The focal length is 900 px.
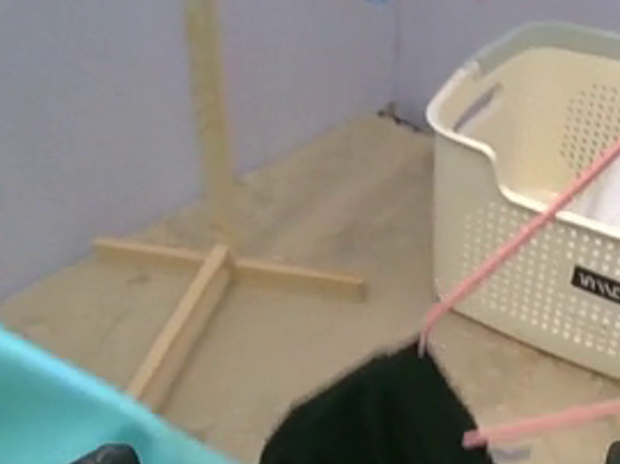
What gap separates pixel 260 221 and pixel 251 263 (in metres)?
0.106

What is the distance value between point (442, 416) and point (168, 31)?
60.8cm

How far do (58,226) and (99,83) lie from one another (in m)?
0.143

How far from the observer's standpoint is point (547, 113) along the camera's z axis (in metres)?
0.919

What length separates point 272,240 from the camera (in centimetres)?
93.8

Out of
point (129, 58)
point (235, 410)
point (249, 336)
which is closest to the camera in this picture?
point (235, 410)

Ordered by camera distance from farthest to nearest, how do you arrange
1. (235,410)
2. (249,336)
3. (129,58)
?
(129,58) → (249,336) → (235,410)

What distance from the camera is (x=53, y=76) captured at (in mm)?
836

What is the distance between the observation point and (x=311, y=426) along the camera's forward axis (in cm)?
38.5

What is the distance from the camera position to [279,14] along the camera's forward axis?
0.991 metres

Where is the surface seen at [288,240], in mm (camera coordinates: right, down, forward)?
(-20, 10, 937)

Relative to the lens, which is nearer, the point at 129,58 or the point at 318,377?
the point at 318,377

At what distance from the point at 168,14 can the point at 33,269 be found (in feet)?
0.908

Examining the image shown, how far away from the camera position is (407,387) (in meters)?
0.382

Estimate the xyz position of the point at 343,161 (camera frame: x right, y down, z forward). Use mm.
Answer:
(41, -80, 1057)

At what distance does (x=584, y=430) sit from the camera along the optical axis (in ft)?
2.322

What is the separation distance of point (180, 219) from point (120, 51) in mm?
187

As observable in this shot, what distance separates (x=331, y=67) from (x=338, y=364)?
0.428 m

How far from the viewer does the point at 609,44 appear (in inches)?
34.00

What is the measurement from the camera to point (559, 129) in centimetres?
92.7

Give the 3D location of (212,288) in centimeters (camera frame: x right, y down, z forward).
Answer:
(-8.7, 5.3, 83.4)

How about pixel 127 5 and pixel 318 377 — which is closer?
pixel 318 377
